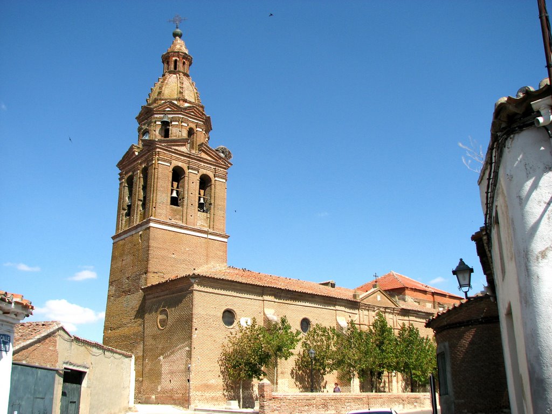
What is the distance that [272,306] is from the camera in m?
30.2

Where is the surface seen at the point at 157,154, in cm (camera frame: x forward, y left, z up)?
(3312, 730, 321)

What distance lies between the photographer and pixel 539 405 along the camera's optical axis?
267 inches

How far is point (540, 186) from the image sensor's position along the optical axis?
23.6 feet

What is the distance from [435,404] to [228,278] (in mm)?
18877

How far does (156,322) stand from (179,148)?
11.3 metres

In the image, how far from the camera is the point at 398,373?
34562 millimetres

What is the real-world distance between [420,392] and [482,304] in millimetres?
22970

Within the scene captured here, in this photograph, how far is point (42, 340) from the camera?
1487cm

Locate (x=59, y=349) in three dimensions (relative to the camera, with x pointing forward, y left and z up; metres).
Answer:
(15.75, 6.37, -4.17)

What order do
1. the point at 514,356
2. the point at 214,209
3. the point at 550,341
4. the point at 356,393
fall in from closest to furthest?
the point at 550,341 → the point at 514,356 → the point at 356,393 → the point at 214,209

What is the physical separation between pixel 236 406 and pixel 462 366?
14.6 metres

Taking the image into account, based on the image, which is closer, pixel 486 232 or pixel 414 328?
pixel 486 232

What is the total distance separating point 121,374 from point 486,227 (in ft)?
51.6

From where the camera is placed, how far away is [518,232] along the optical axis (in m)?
7.30

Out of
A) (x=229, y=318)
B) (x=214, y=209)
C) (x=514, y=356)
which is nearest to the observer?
(x=514, y=356)

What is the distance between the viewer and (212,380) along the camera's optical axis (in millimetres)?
26406

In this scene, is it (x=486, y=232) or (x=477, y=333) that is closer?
(x=486, y=232)

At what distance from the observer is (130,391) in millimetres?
22094

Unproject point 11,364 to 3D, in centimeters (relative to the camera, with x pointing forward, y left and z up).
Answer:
(1177, 580, -346)

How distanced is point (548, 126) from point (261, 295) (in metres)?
23.8

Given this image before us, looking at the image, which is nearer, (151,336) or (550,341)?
(550,341)

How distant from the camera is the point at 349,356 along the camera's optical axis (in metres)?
30.4
